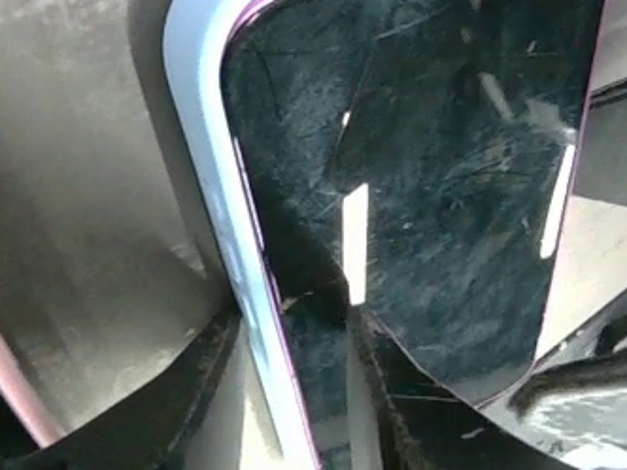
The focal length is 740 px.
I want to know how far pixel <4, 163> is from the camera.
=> 9.7 centimeters
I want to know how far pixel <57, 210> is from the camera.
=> 10.7 centimeters
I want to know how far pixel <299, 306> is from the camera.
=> 13.6 centimeters
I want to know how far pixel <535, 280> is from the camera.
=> 17.5 centimeters
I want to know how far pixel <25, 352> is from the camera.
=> 11.8 centimeters
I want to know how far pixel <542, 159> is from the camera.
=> 14.6 centimeters
